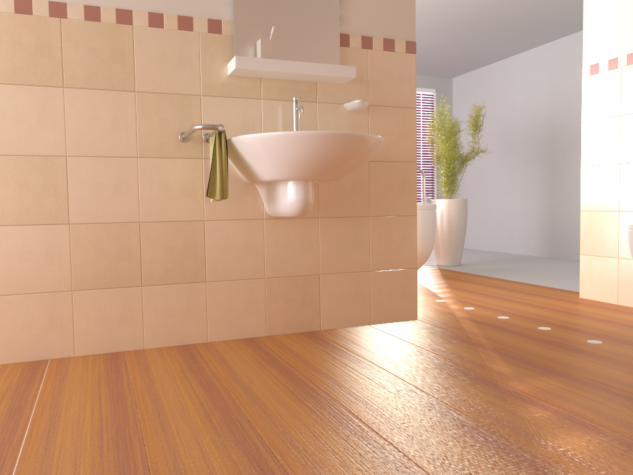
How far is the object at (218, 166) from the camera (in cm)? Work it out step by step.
Endpoints: (217, 130), (217, 200)
Actual span ~ 28.4 cm
Span in the image = 200 - 130 = 70 px
Focal length ~ 550 px
Depth = focal length * actual span / span in the image = 550 * 28.4 / 70 = 223.1 cm
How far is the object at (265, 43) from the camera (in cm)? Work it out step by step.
Endpoints: (273, 26), (272, 58)
Actual span ~ 14.1 cm
Span in the image = sqrt((273 - 272)**2 + (58 - 26)**2) = 32 px
Depth = focal length * actual span / span in the image = 550 * 14.1 / 32 = 242.3 cm
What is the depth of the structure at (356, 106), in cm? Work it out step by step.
Endpoints: (345, 108), (368, 103)
Actual span ~ 10.8 cm
Span in the image = sqrt((368 - 345)**2 + (108 - 103)**2) = 24 px
Depth = focal length * actual span / span in the image = 550 * 10.8 / 24 = 247.5 cm
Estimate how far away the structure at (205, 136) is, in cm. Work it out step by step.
Endpoints: (179, 138), (224, 128)
Actual span ~ 18.5 cm
Span in the image = sqrt((224 - 179)**2 + (138 - 128)**2) = 46 px
Depth = focal length * actual span / span in the image = 550 * 18.5 / 46 = 221.2 cm
